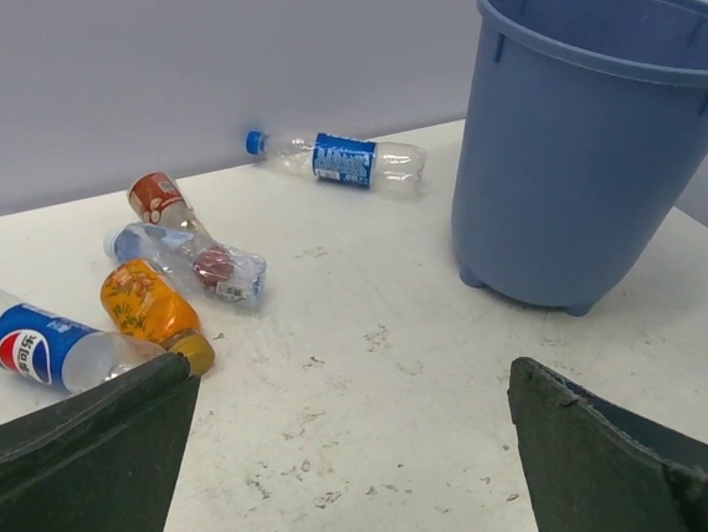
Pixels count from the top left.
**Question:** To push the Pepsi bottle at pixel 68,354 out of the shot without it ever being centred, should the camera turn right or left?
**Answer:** Right.

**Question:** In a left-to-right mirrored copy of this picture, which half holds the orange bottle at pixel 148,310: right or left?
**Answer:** Right.

